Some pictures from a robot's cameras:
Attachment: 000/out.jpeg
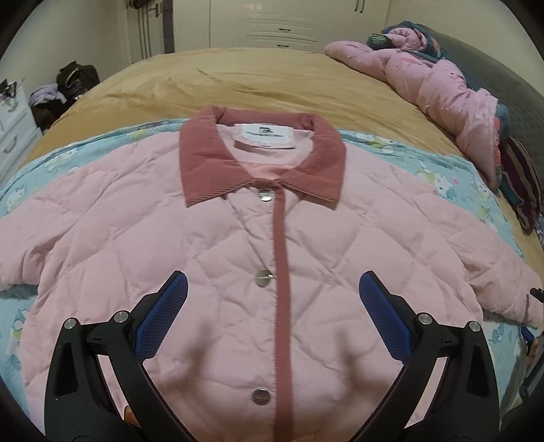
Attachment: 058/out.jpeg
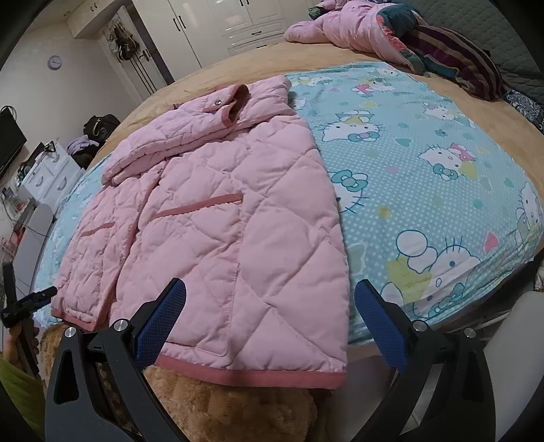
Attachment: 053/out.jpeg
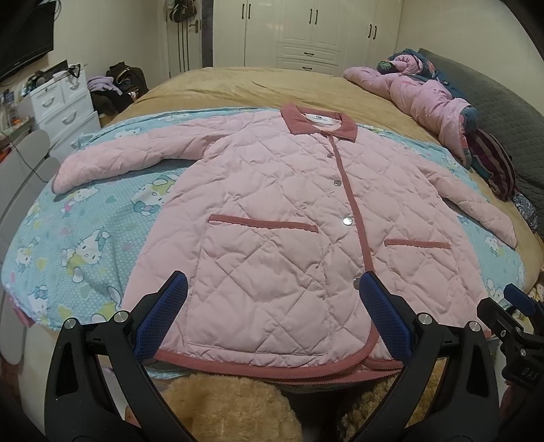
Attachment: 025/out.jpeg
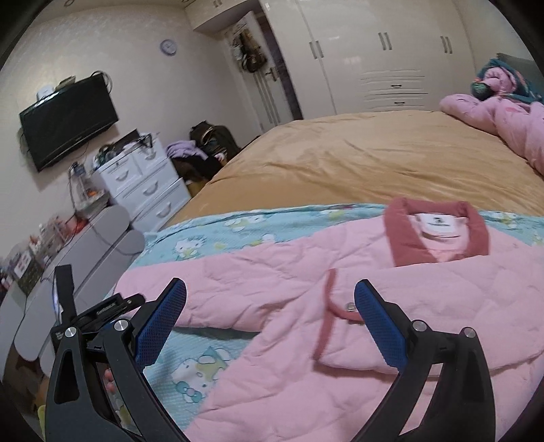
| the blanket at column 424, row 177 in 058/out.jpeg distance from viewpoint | 8 inches |
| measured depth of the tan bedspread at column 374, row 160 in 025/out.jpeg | 25 inches |
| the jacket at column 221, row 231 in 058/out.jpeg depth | 8 inches |
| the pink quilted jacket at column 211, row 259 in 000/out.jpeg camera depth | 7 inches |
